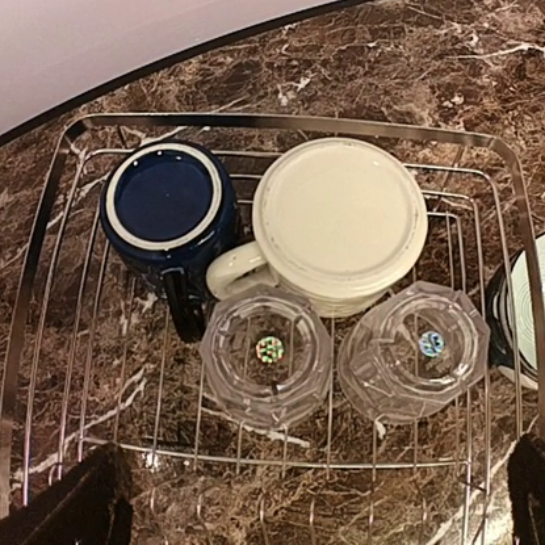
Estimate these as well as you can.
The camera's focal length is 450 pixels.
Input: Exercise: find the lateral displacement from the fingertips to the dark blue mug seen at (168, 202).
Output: Left by 9 centimetres
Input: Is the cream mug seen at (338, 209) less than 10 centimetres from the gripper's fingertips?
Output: No
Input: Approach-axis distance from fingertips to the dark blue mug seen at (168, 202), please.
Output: 17 centimetres
